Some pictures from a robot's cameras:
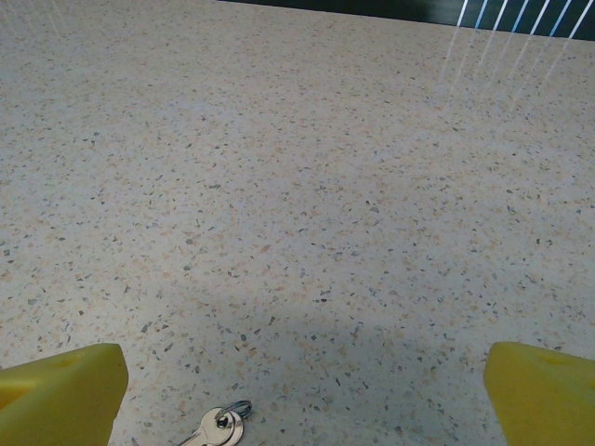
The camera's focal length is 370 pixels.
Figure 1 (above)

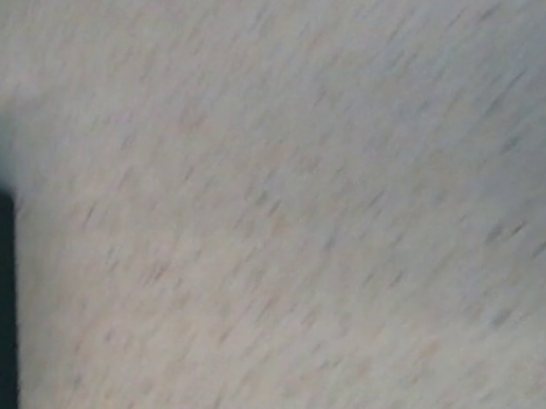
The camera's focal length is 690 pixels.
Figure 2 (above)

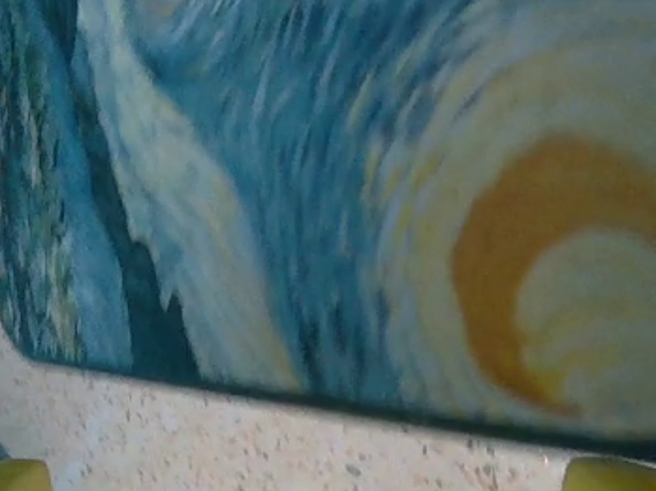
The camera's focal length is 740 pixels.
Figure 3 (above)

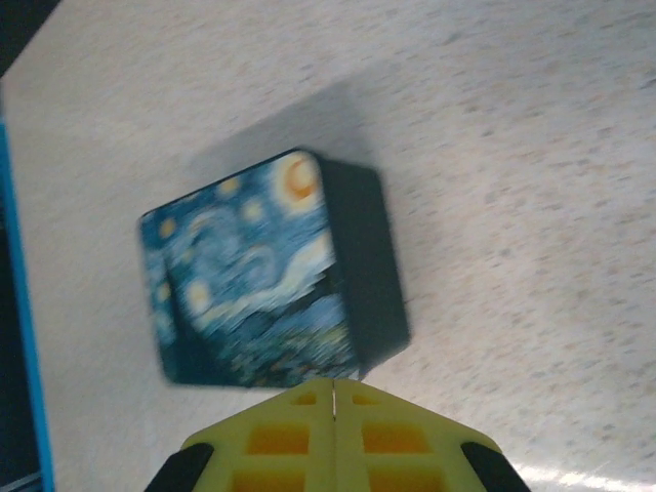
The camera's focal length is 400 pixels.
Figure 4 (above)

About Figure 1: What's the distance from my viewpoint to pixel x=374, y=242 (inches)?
Pixel x=374, y=242 has a depth from the camera of 8.1 in.
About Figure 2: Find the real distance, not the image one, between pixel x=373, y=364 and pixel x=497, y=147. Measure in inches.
A straight line from pixel x=373, y=364 to pixel x=497, y=147 would be 3.8 in long.
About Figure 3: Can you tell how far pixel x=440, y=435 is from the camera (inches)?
Along the camera's viewing axis, pixel x=440, y=435 is 6.2 in out.
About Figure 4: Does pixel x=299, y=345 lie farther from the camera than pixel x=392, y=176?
No
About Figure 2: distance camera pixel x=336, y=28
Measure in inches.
The estimated depth of pixel x=336, y=28 from the camera is 13.1 in.
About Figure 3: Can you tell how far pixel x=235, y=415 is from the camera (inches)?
The range from the camera to pixel x=235, y=415 is 8.2 in.
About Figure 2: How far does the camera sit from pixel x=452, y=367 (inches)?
From the lens, pixel x=452, y=367 is about 10.0 in away.
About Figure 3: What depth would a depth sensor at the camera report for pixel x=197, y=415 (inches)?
Pixel x=197, y=415 appears at a camera distance of 8.7 in.
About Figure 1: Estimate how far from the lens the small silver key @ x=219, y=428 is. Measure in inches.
From the lens, the small silver key @ x=219, y=428 is about 5.8 in away.
